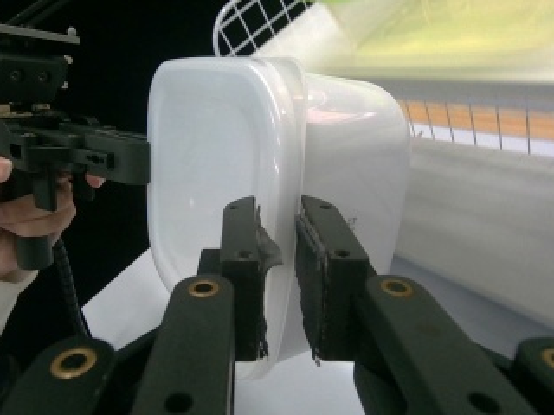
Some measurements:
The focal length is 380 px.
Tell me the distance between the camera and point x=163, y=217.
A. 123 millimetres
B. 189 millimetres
B
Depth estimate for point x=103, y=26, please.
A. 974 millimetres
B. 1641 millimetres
A
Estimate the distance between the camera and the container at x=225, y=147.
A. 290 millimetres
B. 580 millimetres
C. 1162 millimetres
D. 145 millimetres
D
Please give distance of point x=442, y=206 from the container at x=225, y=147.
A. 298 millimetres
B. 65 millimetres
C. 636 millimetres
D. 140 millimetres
A
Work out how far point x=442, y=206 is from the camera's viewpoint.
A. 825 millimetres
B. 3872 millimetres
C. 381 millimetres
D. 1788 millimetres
C
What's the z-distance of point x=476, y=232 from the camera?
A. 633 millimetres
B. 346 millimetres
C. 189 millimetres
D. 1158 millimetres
B
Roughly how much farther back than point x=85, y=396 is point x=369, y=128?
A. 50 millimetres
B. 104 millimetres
B
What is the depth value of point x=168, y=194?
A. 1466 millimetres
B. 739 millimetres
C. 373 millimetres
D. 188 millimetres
D
